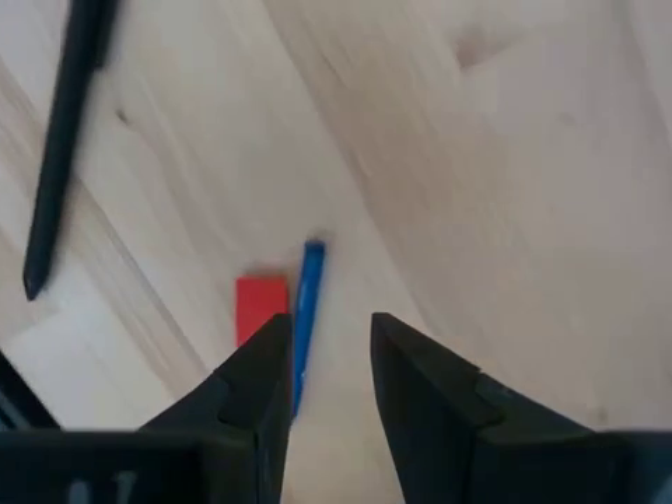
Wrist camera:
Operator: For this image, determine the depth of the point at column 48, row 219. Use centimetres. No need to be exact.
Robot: 17 centimetres or so.
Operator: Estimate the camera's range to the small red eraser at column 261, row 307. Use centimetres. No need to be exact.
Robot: I'd say 18 centimetres.
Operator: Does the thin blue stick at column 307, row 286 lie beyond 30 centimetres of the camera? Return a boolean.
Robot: false
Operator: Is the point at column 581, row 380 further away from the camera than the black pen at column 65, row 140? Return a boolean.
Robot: true
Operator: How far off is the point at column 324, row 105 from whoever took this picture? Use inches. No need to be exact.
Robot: That's 6 inches.
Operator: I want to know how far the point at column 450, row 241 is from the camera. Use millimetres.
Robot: Roughly 170 millimetres.
